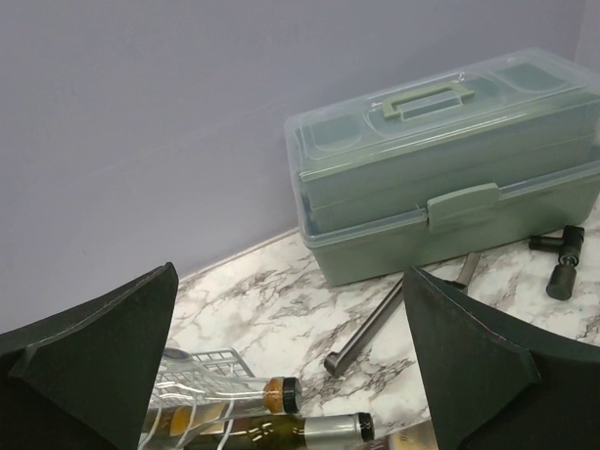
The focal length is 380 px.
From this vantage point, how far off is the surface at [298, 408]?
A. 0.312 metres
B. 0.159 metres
A.
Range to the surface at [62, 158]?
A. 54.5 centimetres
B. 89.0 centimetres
A.
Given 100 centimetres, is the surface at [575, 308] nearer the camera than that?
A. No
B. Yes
B.
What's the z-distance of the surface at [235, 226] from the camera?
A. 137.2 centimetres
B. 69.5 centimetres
B.
